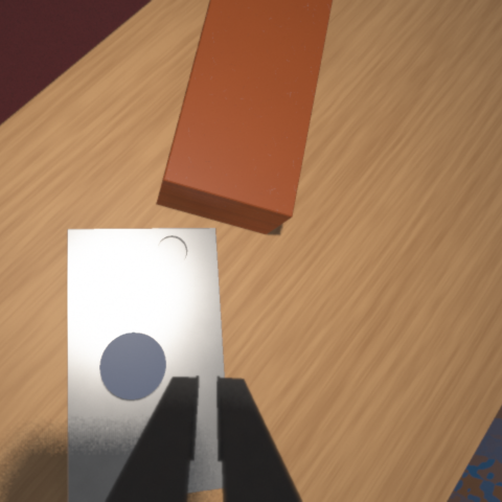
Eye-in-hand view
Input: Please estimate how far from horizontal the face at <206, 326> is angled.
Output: 0 degrees
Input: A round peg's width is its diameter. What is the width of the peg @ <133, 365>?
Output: 4.8 centimetres
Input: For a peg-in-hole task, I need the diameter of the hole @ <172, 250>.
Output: 2.4 centimetres
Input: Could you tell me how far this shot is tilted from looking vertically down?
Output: 20 degrees
